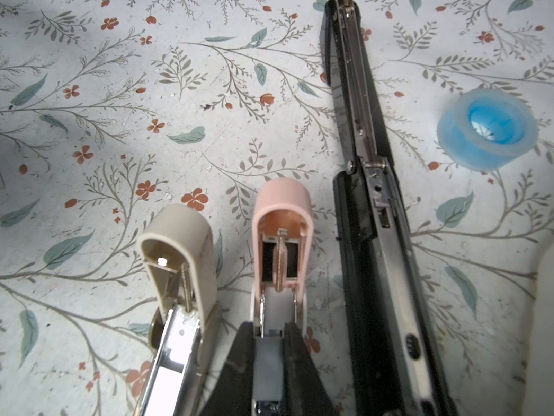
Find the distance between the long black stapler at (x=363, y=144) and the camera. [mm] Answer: 139 mm
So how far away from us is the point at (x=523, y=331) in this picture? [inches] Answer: 5.2 in
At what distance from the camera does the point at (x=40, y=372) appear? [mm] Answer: 122 mm
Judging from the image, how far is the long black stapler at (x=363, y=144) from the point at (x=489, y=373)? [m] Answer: 0.130 m
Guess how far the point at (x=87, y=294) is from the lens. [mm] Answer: 135 mm
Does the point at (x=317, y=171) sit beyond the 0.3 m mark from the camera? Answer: no
